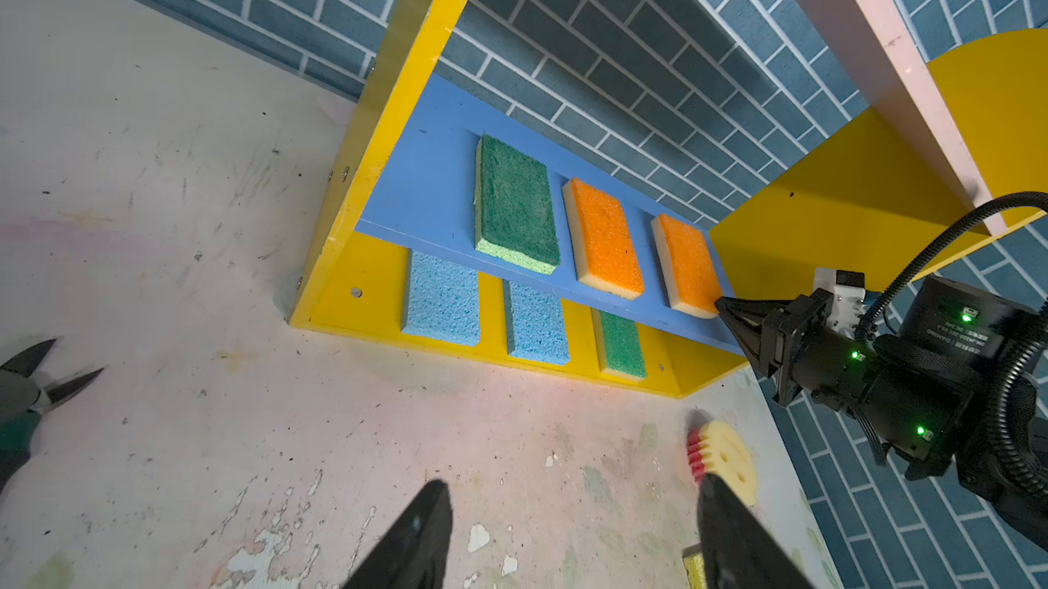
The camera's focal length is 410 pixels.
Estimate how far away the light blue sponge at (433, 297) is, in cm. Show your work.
Actual size ≈ 7.5 cm
Opposite edges: (405, 294), (479, 302)
Apparent size = sqrt((479 - 405)^2 + (302 - 294)^2) = 74 px
Distance from the camera = focal length * actual size / apparent size = 410 * 7.5 / 74 = 41.6 cm
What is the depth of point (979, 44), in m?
0.440
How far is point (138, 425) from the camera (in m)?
0.257
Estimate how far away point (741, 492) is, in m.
0.540
